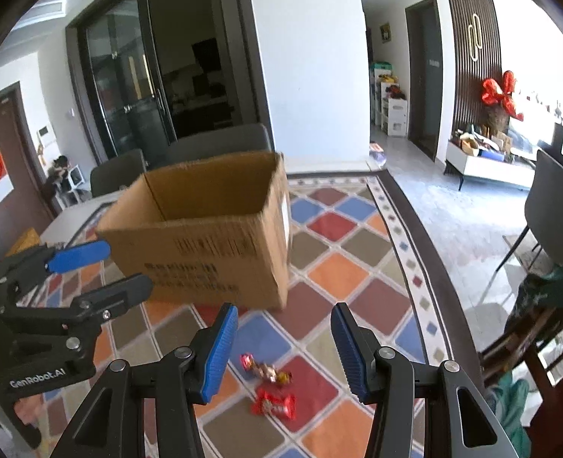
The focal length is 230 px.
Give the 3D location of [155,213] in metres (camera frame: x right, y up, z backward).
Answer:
(-0.218, 0.030, -0.362)

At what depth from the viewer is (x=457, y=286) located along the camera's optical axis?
1038 millimetres

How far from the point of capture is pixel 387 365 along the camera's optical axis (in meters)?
0.064

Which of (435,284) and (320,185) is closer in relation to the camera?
(435,284)

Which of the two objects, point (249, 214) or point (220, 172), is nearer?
point (220, 172)

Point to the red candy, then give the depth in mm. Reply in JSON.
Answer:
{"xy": [274, 401], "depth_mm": 180}

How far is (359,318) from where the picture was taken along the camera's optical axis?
0.256 meters

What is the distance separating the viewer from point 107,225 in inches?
9.72

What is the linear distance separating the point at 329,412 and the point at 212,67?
12.600 ft

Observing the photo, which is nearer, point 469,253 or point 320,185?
point 320,185

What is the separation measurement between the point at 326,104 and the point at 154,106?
3.954 feet

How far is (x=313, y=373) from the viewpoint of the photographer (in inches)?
8.34

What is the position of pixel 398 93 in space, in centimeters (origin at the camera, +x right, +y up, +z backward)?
(169.3, 202.7, -270.0)

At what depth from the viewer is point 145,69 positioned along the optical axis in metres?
1.157

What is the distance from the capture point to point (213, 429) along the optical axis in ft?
0.546

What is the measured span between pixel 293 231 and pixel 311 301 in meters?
0.149

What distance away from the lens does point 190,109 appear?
298.7cm

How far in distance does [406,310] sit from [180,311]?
308mm
